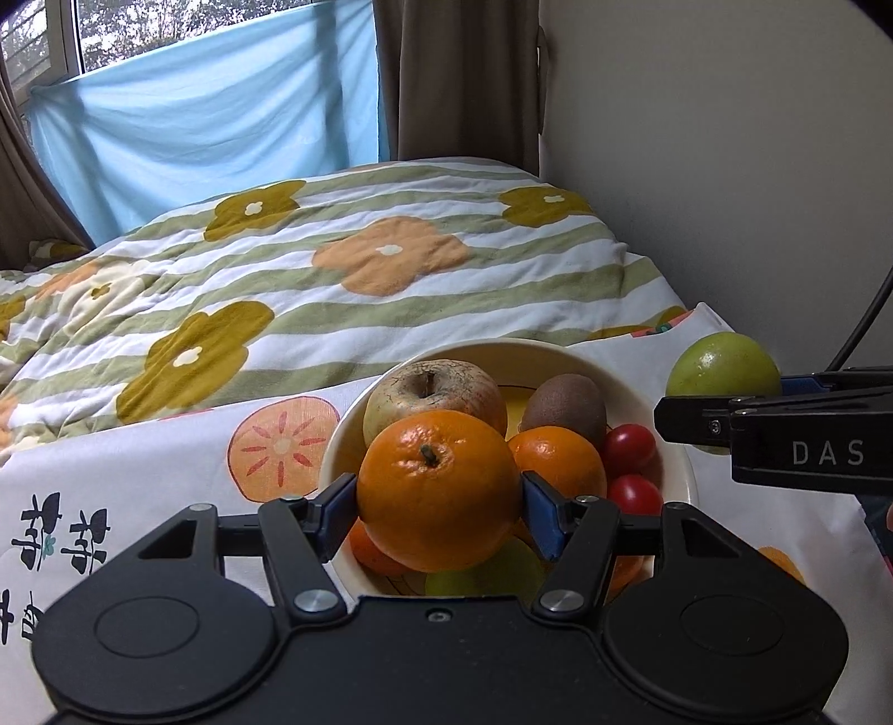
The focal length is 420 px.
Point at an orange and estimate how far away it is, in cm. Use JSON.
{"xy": [438, 484], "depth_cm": 12.0}
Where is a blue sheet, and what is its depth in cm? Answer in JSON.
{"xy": [268, 99], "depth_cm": 104.5}
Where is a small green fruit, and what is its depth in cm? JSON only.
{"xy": [513, 570], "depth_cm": 14.7}
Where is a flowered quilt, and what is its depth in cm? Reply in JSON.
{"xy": [286, 288], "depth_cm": 67.7}
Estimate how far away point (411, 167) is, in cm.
100.8
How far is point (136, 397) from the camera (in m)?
0.527
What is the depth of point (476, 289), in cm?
66.8
